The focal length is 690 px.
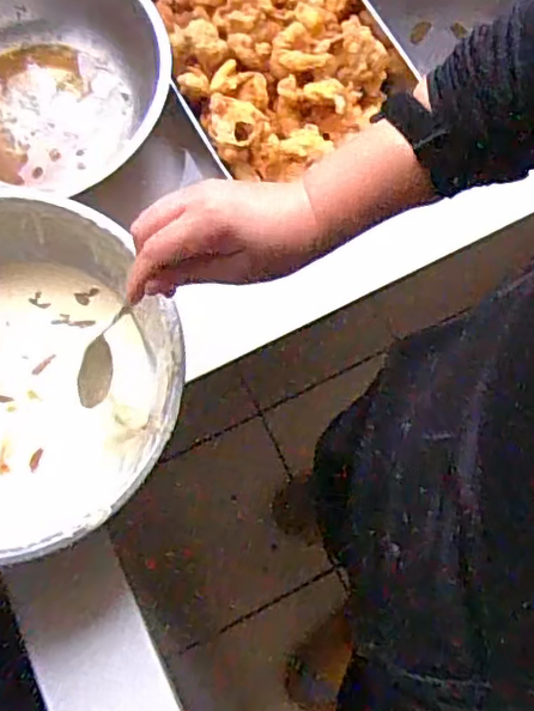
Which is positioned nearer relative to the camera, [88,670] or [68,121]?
[88,670]

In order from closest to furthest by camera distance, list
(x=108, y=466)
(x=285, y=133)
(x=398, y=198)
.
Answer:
(x=398, y=198) → (x=108, y=466) → (x=285, y=133)

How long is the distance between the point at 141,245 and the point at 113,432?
18.2cm

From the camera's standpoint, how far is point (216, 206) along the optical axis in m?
0.394

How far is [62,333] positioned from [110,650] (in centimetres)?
24.0

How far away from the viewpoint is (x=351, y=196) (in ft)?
1.337

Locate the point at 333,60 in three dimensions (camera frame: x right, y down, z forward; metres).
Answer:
(0.057, -0.254, 0.570)

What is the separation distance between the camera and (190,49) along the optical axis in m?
0.556

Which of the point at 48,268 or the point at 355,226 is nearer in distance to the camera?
the point at 355,226

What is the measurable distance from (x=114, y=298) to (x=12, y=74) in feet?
0.760

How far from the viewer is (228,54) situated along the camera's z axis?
22.09 inches

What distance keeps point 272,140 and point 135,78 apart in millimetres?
144

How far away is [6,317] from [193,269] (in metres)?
0.219

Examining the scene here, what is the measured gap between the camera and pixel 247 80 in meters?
0.557

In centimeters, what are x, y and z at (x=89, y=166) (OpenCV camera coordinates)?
(-15.6, -16.6, 58.9)

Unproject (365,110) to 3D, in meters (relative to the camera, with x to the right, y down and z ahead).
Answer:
(0.088, -0.219, 0.595)

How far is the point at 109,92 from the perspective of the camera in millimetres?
606

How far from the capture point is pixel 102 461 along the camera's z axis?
1.748 feet

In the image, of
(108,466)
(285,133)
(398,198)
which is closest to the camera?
(398,198)

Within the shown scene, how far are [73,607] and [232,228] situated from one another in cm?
32.2

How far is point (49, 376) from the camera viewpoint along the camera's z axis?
1.796ft

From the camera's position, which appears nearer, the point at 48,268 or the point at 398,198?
the point at 398,198

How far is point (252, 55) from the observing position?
0.562 meters
